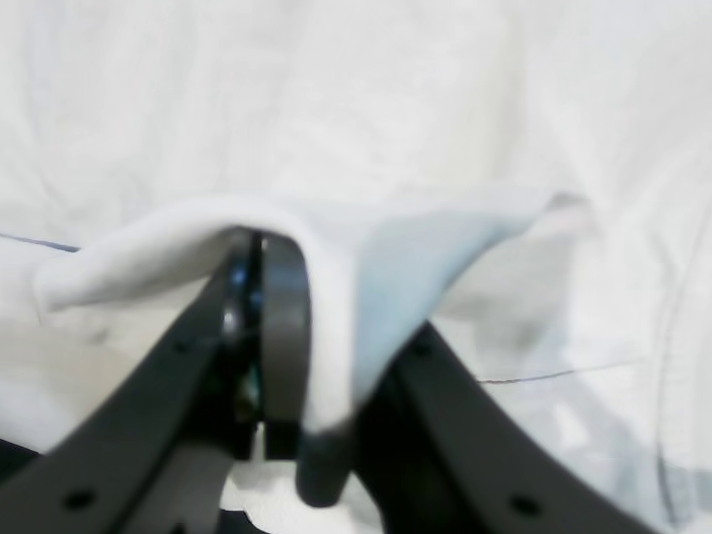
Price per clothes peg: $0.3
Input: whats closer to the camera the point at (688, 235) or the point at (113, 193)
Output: The point at (688, 235).
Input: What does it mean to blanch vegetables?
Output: Boil briefly, then cool in ice water
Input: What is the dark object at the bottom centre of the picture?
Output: It is a black robotic or hand-held gripper.
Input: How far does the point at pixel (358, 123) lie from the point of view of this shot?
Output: About 0.188 m.
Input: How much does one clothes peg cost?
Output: $0.3
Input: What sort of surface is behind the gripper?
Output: White fabric
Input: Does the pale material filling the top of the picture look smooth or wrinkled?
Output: Softly wrinkled
